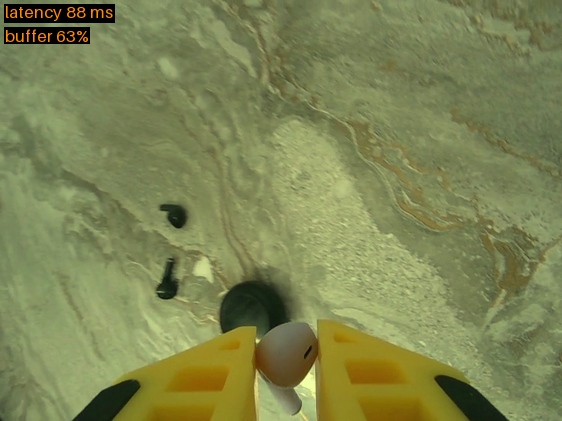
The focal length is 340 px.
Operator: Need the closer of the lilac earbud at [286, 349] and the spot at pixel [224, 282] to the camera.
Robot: The lilac earbud at [286, 349]
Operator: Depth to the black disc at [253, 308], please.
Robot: ~215 mm
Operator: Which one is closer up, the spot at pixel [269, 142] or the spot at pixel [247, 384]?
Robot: The spot at pixel [247, 384]
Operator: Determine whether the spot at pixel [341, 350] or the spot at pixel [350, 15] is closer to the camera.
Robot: The spot at pixel [341, 350]
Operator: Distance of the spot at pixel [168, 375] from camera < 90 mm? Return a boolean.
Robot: True
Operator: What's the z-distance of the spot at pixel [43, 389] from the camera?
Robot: ~390 mm
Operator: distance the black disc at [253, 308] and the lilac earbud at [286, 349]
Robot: ~138 mm
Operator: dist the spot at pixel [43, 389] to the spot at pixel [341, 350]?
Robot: ~461 mm
